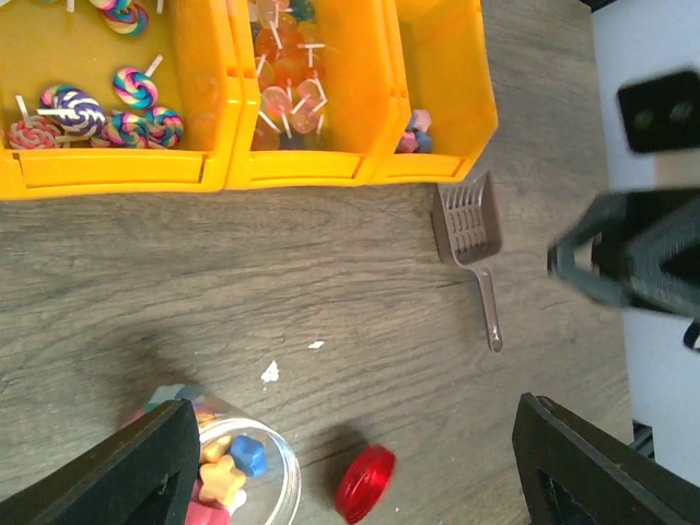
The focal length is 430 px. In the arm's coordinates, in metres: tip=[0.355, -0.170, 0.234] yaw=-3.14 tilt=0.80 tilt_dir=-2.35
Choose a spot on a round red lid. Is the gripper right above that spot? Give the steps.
Round red lid: pixel (368, 476)
Where the gripper would land: (153, 348)
Offset right in the picture ≈ 0.157 m
Offset up in the picture ≈ -0.108 m
Picture right, in the arm's axes = (cos(yaw), sin(yaw)) = (cos(-3.14), sin(-3.14)) = (-1.000, -0.002)
Picture up, in the arm's axes = (-sin(yaw), cos(yaw)) = (0.002, -1.000)
Move = offset right × picture right + offset up × picture up = 0.157 × (-1.000, -0.002) + (-0.108) × (0.002, -1.000) = (-0.157, 0.108) m
New position = tip + move = (0.355, -0.170) + (-0.157, 0.108) = (0.198, -0.062) m
Length of the move = √((-0.157)² + 0.108²) = 0.191 m
Lined up (within 0.02 m)? 0.191 ≥ 0.02, so no
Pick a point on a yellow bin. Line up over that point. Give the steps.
Yellow bin: pixel (49, 44)
Where the gripper would land: (153, 348)
Offset right in the picture ≈ -0.065 m
Offset up in the picture ≈ 0.182 m
Picture right, in the arm's axes = (cos(yaw), sin(yaw)) = (cos(-3.14), sin(-3.14)) = (-1.000, -0.002)
Picture up, in the arm's axes = (-sin(yaw), cos(yaw)) = (0.002, -1.000)
Move = offset right × picture right + offset up × picture up = -0.065 × (-1.000, -0.002) + 0.182 × (0.002, -1.000) = (0.065, -0.182) m
New position = tip + move = (0.355, -0.170) + (0.065, -0.182) = (0.420, -0.352) m
Length of the move = √(0.065² + (-0.182)²) = 0.193 m
Lined up before the move (within 0.02 m)? 0.193 ≥ 0.02, so no
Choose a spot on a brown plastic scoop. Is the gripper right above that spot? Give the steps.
Brown plastic scoop: pixel (465, 213)
Where the gripper would land: (153, 348)
Offset right in the picture ≈ 0.310 m
Offset up in the picture ≈ 0.127 m
Picture right, in the arm's axes = (cos(yaw), sin(yaw)) = (cos(-3.14), sin(-3.14)) = (-1.000, -0.002)
Picture up, in the arm's axes = (-sin(yaw), cos(yaw)) = (0.002, -1.000)
Move = offset right × picture right + offset up × picture up = 0.310 × (-1.000, -0.002) + 0.127 × (0.002, -1.000) = (-0.310, -0.128) m
New position = tip + move = (0.355, -0.170) + (-0.310, -0.128) = (0.045, -0.298) m
Length of the move = √((-0.310)² + (-0.128)²) = 0.335 m
Lined up (within 0.02 m)? 0.335 ≥ 0.02, so no
